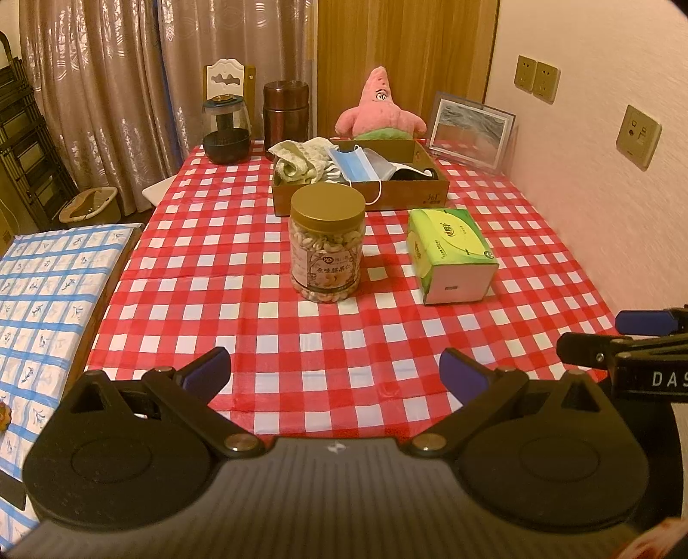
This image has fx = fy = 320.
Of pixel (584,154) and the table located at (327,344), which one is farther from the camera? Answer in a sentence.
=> Pixel (584,154) is the farther one.
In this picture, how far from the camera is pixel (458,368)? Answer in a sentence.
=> It's about 12 cm away.
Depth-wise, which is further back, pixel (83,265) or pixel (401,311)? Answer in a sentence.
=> Pixel (83,265) is the more distant one.
